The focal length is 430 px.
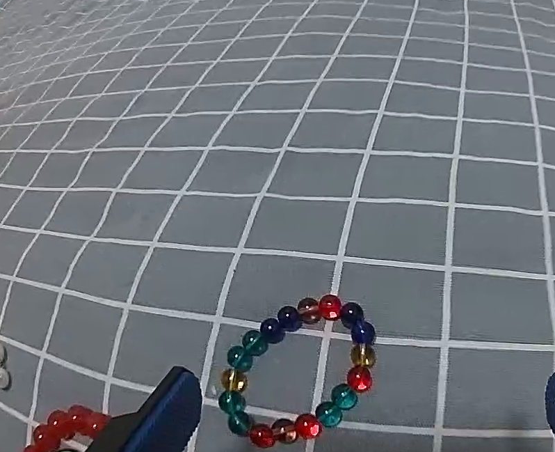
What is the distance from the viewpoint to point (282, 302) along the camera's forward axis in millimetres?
190

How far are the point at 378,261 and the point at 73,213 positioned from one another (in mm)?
197

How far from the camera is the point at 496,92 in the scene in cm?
25.7

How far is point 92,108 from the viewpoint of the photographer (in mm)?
340

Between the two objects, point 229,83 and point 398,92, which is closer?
point 398,92

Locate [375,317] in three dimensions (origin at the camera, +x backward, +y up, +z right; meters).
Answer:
(-0.177, -0.039, 0.042)

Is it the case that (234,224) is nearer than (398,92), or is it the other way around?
(234,224)

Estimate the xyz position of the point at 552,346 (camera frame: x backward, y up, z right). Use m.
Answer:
(-0.149, -0.051, 0.115)

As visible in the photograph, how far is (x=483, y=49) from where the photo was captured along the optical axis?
297 millimetres

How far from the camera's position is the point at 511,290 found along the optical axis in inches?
6.66

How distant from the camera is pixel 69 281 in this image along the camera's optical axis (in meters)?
0.226

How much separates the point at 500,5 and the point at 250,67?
262 millimetres

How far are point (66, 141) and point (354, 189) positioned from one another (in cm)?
24.2

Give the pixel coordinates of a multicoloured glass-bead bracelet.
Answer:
[299, 370]

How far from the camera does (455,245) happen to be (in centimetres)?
18.9

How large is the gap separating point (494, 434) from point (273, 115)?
224 mm

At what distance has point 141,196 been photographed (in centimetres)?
25.4

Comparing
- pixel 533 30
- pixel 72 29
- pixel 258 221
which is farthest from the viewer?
pixel 72 29
